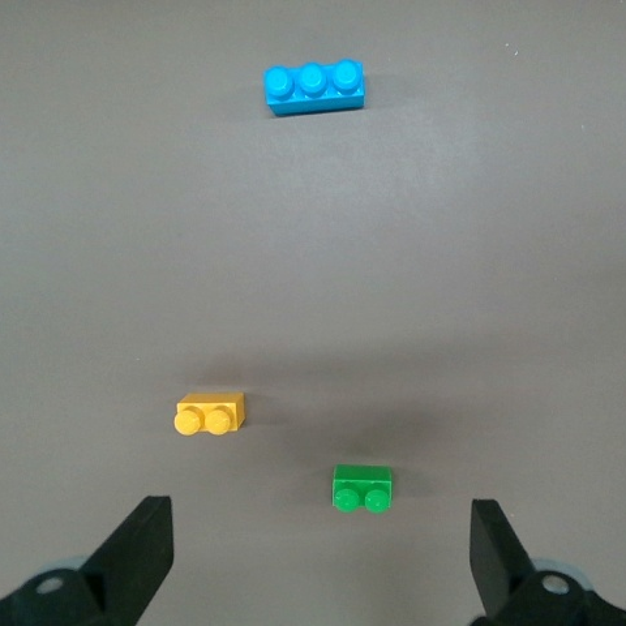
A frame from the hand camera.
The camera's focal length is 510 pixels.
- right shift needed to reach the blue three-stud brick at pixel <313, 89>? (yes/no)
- No
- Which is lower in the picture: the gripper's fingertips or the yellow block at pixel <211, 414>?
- The gripper's fingertips are lower in the picture.
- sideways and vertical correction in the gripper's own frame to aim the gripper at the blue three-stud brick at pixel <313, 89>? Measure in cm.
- Shift 3.0 centimeters to the left and 24.9 centimeters up.
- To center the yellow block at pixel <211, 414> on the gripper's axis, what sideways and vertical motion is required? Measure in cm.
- Aligning the claw with the yellow block at pixel <211, 414> in the gripper's frame takes 13.8 centimeters to the left and 6.6 centimeters down.
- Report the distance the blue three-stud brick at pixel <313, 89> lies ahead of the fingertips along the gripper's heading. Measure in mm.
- 330 millimeters forward.
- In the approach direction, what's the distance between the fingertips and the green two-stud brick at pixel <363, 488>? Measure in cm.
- Something like 35.9 centimeters.
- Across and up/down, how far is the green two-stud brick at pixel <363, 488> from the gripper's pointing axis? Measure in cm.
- The in-plane displacement from the gripper axis to the green two-stud brick at pixel <363, 488> amounts to 1.7 centimeters to the right and 14.9 centimeters down.
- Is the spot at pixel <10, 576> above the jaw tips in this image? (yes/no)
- No.
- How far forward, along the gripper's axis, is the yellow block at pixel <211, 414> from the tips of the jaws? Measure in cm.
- 34.7 centimeters or so.
